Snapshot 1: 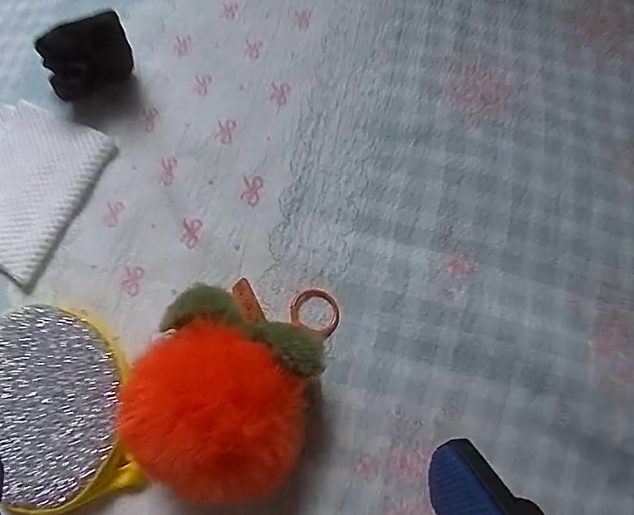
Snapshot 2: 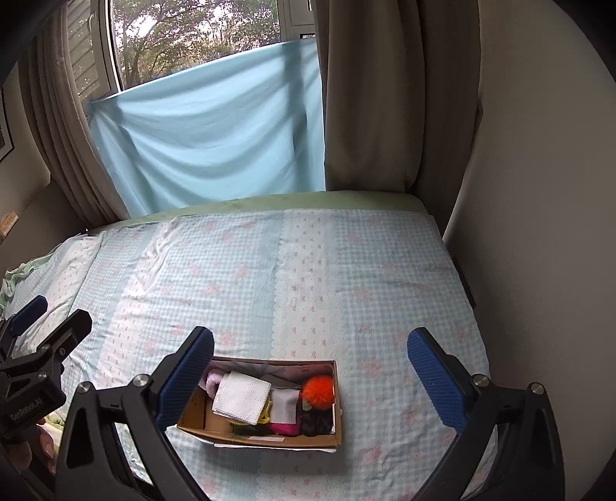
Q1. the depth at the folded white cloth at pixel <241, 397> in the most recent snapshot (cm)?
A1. 39.5 cm

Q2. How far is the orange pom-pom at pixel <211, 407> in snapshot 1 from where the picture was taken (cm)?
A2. 16.5 cm

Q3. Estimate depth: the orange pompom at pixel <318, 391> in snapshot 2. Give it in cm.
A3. 40.0 cm

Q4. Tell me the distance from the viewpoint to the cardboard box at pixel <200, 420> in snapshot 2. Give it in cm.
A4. 40.0 cm

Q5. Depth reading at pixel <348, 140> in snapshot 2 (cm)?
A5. 77.0 cm

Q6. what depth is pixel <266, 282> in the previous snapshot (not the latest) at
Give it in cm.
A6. 24.0 cm

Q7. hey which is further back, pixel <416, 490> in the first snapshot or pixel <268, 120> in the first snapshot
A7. pixel <268, 120> in the first snapshot

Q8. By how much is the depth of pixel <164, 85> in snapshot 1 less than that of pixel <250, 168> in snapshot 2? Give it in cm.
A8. 78.6 cm

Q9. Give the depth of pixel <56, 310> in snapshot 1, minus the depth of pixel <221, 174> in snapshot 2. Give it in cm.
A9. -85.1 cm

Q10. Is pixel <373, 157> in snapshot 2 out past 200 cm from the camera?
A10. no

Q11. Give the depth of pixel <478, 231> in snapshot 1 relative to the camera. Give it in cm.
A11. 24.1 cm

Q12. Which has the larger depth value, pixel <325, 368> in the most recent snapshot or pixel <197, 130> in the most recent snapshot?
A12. pixel <197, 130> in the most recent snapshot

